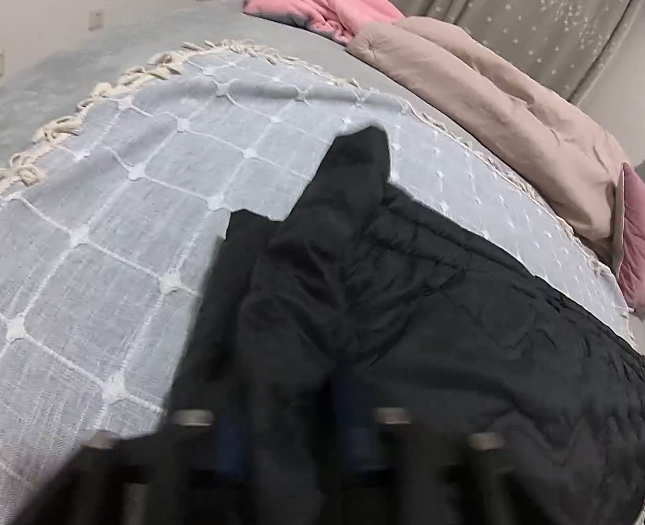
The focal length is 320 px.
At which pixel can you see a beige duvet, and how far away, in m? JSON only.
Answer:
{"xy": [500, 86], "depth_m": 0.661}

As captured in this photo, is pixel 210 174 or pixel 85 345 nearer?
pixel 85 345

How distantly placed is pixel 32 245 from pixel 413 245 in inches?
9.71

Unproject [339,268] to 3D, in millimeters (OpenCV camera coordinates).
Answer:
(10, 3, 176)

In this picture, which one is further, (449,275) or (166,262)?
(449,275)

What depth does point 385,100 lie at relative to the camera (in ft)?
1.42

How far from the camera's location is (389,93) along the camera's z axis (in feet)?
1.76

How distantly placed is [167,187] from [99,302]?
98 mm

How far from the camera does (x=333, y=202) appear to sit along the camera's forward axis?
0.21 metres

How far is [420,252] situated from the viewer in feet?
0.69

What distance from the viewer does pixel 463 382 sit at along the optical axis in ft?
0.57

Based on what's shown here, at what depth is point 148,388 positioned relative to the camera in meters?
0.13

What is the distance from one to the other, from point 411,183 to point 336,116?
12.1 cm

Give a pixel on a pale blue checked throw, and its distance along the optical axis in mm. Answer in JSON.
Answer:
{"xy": [60, 263], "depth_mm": 137}

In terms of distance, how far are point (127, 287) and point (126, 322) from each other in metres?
0.02

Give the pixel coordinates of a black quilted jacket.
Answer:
(485, 345)

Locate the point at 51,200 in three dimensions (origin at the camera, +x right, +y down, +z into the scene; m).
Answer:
(-0.176, -0.044, 0.151)

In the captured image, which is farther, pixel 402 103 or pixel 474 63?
pixel 474 63

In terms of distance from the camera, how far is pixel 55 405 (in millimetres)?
99

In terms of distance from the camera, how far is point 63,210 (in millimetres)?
153

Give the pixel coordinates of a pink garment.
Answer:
(319, 3)
